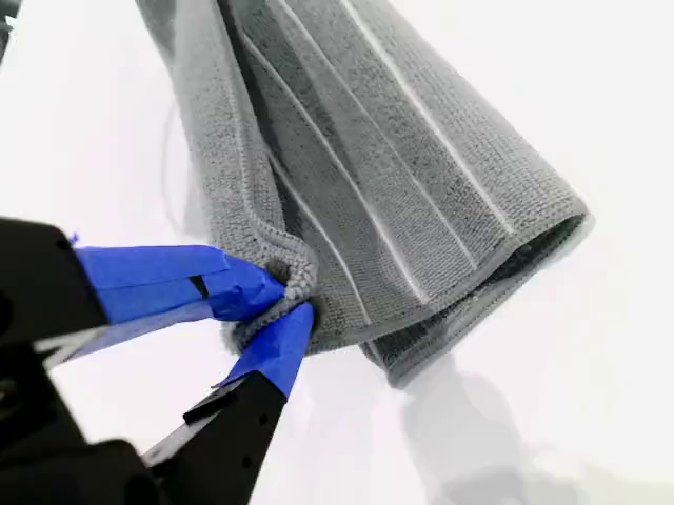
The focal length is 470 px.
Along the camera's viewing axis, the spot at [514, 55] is 176 millimetres out.
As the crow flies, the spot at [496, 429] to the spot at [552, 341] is 40 millimetres.
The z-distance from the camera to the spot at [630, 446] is 144 millimetres.
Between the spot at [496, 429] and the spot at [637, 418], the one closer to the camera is the spot at [637, 418].
